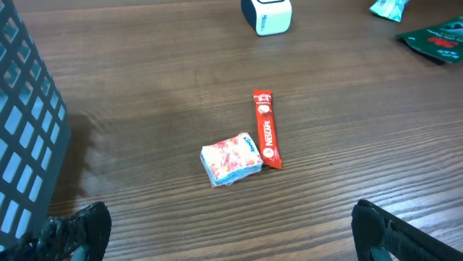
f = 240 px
From the jaws, how far left or right is the red-and-white packet located at (x=262, y=94) (centimetres)? Round it. Leave out the unit. Use signs: + is right.
5

Would the red-and-white packet located at (x=262, y=94) remain out ahead of the end effector after it moves 14cm forward? (yes/no)
Yes

How far do the arm's fingertips sit from the package located at (x=230, y=158) (centimetres)? Round it. Leave out the unit.
21

